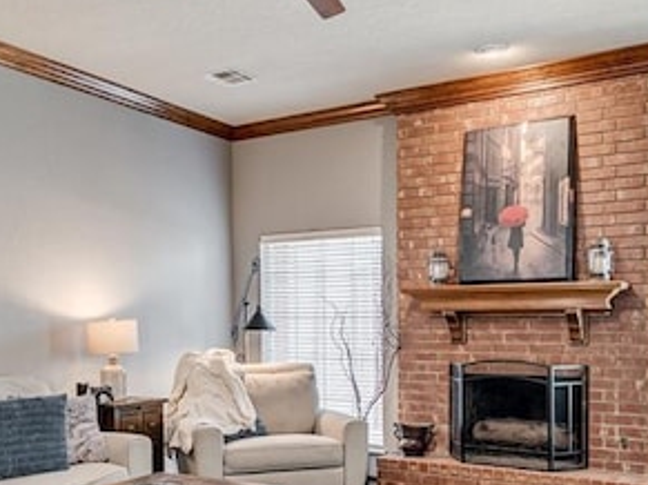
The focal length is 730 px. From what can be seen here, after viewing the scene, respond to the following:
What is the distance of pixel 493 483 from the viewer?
15.0 ft

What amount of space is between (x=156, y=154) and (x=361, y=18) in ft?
7.25

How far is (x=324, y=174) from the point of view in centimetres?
599

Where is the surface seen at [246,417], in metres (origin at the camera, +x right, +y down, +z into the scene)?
(-0.52, 1.18, 4.80)

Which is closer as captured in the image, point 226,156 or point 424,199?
point 424,199

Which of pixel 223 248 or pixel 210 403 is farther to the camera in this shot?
pixel 223 248

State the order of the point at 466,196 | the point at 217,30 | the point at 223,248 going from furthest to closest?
1. the point at 223,248
2. the point at 466,196
3. the point at 217,30

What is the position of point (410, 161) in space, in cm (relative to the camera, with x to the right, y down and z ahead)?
(65, -58, 550)

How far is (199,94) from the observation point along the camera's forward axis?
18.3 feet

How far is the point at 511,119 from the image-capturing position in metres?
5.12

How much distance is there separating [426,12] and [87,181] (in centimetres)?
253

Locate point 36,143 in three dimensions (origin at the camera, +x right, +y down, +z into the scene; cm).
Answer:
(-182, -61, 480)

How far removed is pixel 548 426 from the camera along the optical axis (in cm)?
459

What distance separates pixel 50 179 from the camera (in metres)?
4.86

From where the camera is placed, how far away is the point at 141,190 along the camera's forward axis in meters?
5.53

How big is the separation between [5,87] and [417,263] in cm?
293

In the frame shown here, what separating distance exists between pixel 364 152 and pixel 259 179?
1014 millimetres

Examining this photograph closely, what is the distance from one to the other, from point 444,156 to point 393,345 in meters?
1.45

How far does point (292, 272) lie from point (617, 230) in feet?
8.58

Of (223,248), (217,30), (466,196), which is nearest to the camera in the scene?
(217,30)

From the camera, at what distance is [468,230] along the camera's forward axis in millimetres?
5129

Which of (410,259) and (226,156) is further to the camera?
(226,156)

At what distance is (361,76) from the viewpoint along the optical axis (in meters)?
5.19
